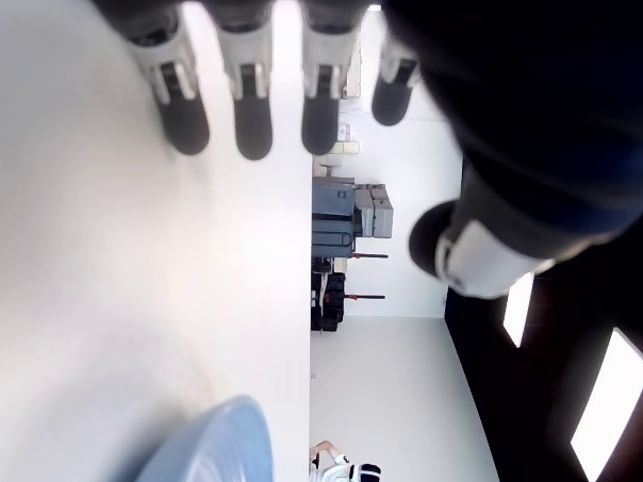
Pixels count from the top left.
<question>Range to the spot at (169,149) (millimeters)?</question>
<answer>About 124 mm.</answer>
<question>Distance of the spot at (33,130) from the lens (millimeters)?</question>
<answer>About 62 mm.</answer>
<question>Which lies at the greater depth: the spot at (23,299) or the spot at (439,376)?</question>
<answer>The spot at (439,376).</answer>
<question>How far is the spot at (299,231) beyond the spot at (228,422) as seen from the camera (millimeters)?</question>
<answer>About 338 mm.</answer>
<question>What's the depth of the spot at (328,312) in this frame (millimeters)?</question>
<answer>About 4006 mm.</answer>
